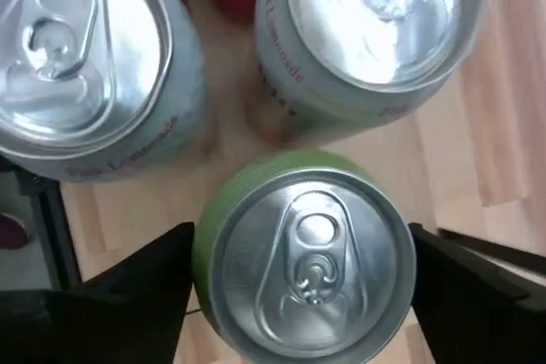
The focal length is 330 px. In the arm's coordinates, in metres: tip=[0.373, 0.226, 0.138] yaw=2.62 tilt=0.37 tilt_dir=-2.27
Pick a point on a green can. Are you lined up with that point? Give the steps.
Green can: at (304, 257)
Spot straight below the gripper: (301, 239)
Offset right in the picture: about -0.004 m
Offset up in the picture: about 0.000 m
Picture right, in the arm's axes = (cos(yaw), sin(yaw)) = (cos(2.62), sin(2.62)) = (-0.867, 0.498)
Picture up, in the arm's axes = (-sin(yaw), cos(yaw)) = (-0.498, -0.867)
Move = offset right * picture right + offset up * picture up = -0.004 * (-0.867, 0.498) + 0.000 * (-0.498, -0.867) = (0.003, -0.002) m
Goal = tip + move = (0.373, 0.226) + (0.003, -0.002) = (0.376, 0.224) m
Distance to move = sqrt(0.003^2 + (-0.002)^2) = 0.004 m
Lined up (within 0.02 m)? 0.004 < 0.02, so yes
